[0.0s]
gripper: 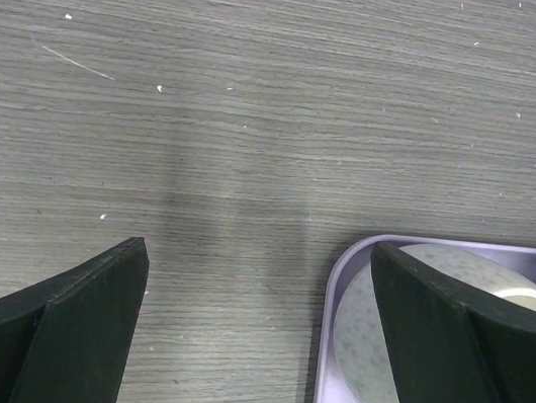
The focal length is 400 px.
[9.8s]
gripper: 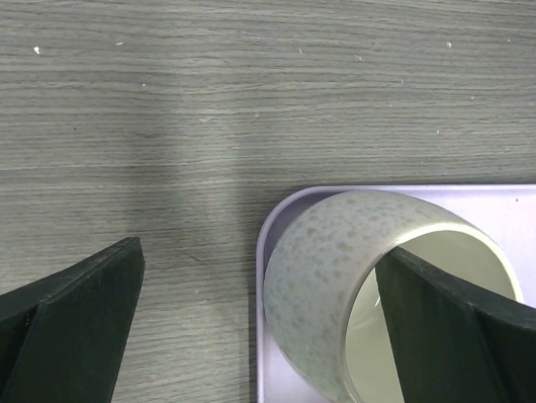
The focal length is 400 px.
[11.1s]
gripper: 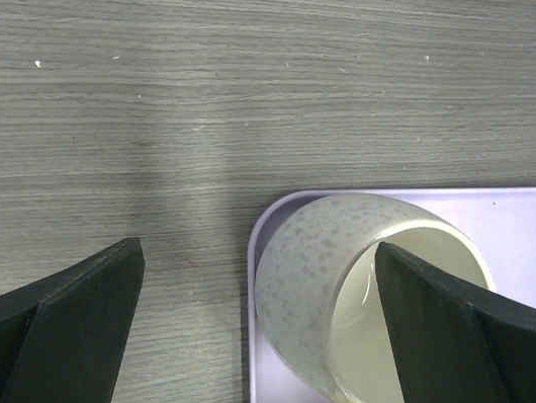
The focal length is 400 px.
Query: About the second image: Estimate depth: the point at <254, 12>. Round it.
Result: Roughly 21 centimetres
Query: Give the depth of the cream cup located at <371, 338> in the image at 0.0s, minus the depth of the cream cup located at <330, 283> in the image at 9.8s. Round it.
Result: 3 centimetres
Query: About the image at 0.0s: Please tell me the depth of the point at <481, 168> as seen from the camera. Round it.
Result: Roughly 25 centimetres
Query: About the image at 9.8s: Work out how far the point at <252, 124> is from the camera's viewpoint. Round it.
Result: Roughly 21 centimetres
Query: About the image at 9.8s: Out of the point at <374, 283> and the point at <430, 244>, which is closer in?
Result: The point at <430, 244>
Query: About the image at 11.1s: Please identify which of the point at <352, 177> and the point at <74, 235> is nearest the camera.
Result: The point at <74, 235>
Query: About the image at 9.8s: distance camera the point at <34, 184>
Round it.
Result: Roughly 18 centimetres
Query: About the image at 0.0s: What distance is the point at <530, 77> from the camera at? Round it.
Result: Roughly 26 centimetres
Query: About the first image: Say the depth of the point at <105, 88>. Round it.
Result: Roughly 20 centimetres
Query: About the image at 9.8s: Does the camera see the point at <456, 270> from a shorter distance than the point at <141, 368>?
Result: Yes
